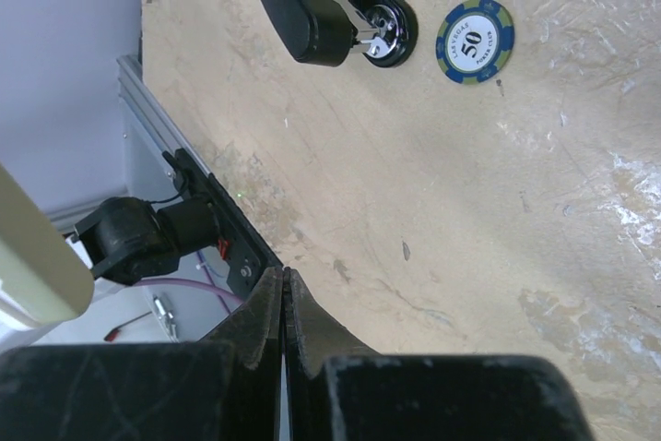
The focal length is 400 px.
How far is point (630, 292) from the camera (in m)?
0.185
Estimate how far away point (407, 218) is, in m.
0.273
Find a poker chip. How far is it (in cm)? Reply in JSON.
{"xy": [476, 36], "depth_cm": 19.8}
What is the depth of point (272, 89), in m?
0.342
